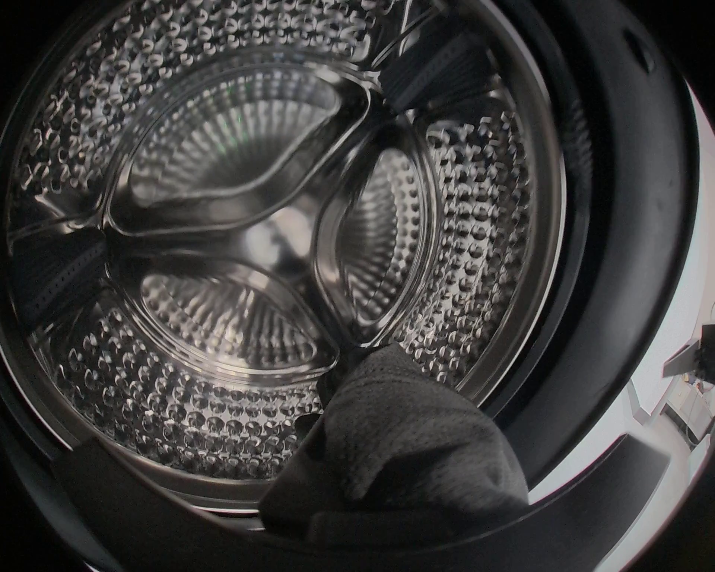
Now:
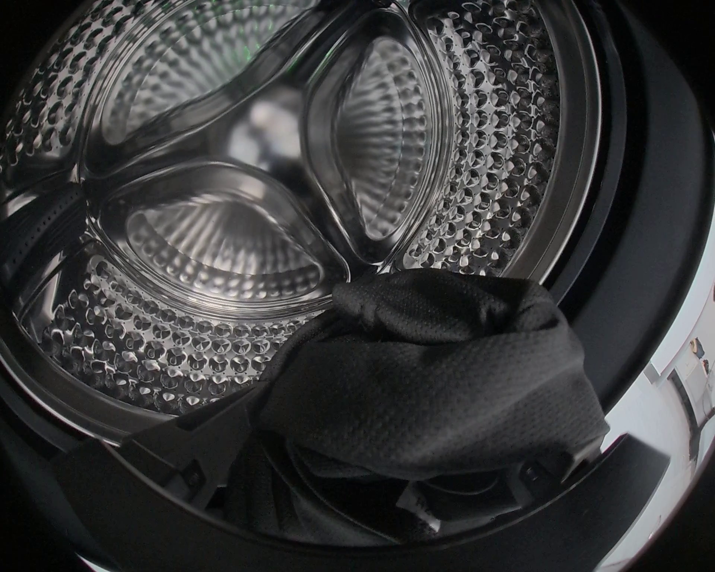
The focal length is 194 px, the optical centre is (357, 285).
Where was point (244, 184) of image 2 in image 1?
[254, 277]
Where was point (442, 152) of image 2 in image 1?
[429, 249]
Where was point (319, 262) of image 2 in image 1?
[313, 343]
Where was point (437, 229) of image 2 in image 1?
[419, 320]
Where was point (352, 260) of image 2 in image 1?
[342, 342]
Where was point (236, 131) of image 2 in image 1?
[254, 234]
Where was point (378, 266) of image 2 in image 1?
[364, 347]
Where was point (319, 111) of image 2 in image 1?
[329, 222]
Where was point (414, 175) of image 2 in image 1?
[404, 267]
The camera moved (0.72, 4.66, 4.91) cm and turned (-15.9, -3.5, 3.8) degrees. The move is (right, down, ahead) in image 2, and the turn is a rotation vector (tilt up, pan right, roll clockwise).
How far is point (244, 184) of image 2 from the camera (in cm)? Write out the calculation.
Match in image 1: (254, 277)
Lens distortion: too large to triangulate
Depth by eye ≈ 18.5 cm
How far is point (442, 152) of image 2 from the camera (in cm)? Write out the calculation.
Match in image 1: (429, 249)
Lens distortion: too large to triangulate
Depth by eye ≈ 24.0 cm
